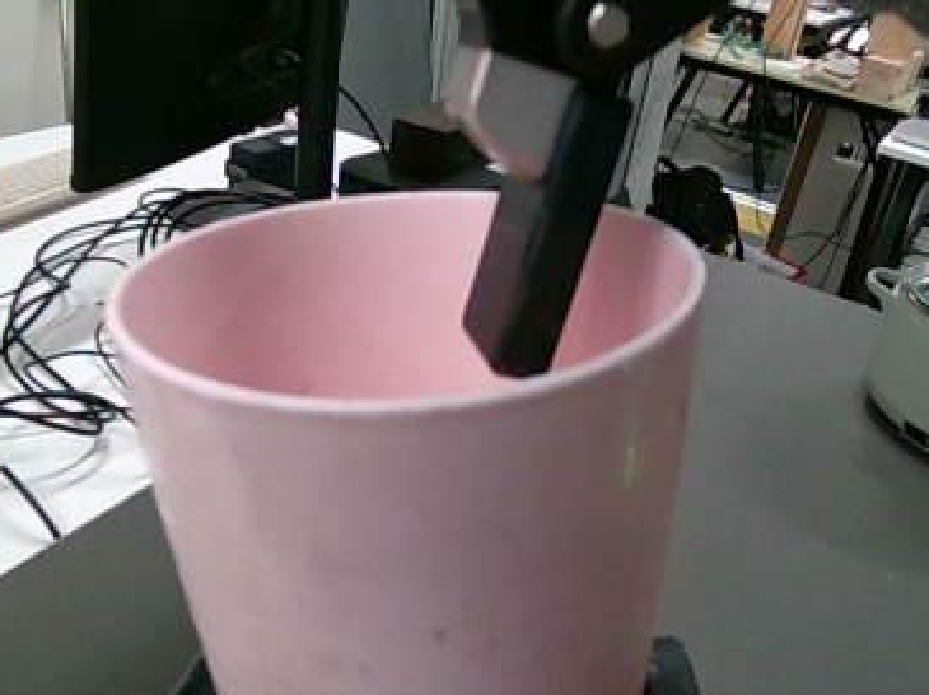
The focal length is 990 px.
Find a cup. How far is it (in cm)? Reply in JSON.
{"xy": [428, 551], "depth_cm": 9.5}
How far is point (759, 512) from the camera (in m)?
0.840
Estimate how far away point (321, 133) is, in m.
1.047
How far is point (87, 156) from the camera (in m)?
0.825
